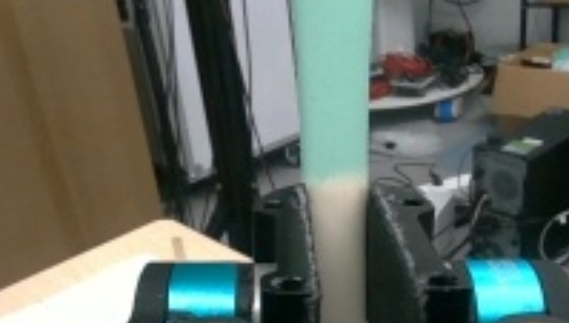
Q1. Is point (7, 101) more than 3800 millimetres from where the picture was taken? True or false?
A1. false

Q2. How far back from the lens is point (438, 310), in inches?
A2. 2.9 inches or so.

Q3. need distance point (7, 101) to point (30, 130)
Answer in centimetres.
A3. Approximately 10.4 centimetres.

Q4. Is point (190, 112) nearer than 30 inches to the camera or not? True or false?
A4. false

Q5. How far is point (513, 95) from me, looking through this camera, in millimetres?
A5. I'd estimate 2540 millimetres.

